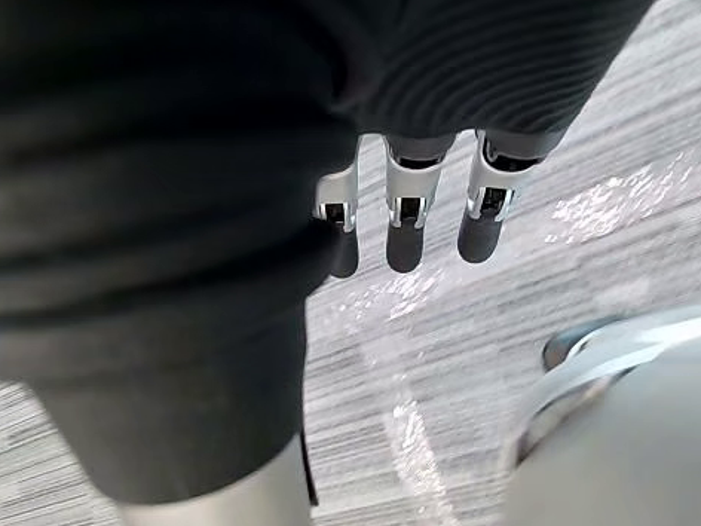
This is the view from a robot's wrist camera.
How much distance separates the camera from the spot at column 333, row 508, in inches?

approximately 23.5in

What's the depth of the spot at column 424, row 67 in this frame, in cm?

approximately 7.6cm

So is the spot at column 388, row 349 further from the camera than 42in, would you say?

nope

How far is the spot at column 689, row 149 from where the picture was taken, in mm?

approximately 465mm

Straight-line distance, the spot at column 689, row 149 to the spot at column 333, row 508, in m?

approximately 0.610m

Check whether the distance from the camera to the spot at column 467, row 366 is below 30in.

yep

